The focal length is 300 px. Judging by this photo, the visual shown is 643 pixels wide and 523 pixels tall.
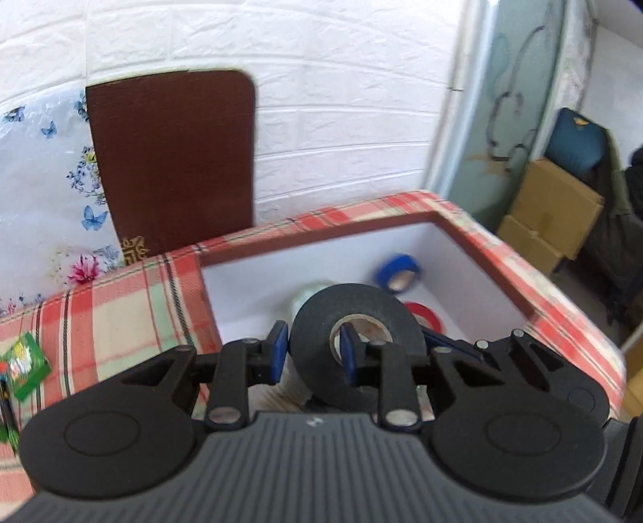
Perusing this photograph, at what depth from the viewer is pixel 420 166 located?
0.680 meters

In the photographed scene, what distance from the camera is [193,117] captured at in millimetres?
310

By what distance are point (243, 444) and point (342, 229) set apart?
0.256m

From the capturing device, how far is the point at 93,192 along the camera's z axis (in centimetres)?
28.0

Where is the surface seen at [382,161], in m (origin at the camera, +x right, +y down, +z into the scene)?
(0.146, -0.202, 0.589)

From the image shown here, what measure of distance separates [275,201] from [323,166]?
0.341 feet

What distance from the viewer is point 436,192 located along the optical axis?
29.16 inches

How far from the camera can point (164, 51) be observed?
0.830 feet

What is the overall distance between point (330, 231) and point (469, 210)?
895 millimetres

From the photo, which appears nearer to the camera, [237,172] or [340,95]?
[237,172]

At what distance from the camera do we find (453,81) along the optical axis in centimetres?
55.0

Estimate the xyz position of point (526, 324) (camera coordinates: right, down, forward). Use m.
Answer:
(0.220, 0.067, 0.246)

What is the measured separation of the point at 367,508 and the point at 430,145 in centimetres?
74.8

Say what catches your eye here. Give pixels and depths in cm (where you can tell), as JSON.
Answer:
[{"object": "green packet", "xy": [26, 364]}, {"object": "blue roll", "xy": [396, 271], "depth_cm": 34.1}, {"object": "red roll", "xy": [428, 316], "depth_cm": 32.8}, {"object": "pale roll", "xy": [309, 293]}, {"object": "black tape roll", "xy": [355, 299], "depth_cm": 15.8}, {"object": "brown box", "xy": [474, 257], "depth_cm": 30.5}]

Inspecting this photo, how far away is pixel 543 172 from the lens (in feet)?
3.074

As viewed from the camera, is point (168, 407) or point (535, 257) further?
point (535, 257)

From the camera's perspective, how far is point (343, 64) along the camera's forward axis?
39.9 centimetres

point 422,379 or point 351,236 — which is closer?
point 422,379
